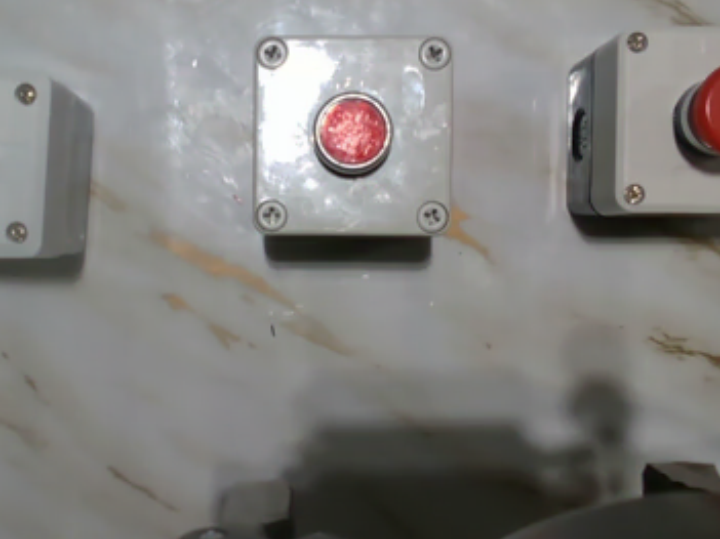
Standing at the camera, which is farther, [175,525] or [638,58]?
[175,525]

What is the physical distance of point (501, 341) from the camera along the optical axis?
1.418 feet

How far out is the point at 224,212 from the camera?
1.389ft

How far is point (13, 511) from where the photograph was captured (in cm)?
41.9

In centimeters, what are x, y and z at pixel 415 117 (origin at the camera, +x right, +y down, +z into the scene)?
(2.0, -5.6, 34.5)

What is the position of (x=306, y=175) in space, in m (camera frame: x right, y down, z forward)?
(-0.020, -0.035, 0.341)

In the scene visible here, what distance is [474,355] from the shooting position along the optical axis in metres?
0.432

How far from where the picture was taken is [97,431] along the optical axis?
421 millimetres

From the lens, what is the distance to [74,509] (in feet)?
1.380

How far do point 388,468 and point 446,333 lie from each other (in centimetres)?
6.8

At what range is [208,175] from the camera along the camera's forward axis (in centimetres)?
42.3

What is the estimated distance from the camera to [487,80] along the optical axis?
0.430 meters

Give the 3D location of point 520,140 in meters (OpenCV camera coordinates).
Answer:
(0.073, -0.059, 0.431)

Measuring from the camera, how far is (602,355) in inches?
17.14

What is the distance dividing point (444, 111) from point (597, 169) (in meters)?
0.080

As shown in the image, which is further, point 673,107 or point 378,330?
point 378,330

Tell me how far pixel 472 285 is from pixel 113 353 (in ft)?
0.552

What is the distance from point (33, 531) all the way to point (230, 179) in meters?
0.186

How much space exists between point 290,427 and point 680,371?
18.1 centimetres

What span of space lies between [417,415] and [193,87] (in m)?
0.182

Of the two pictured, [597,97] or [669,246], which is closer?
[597,97]
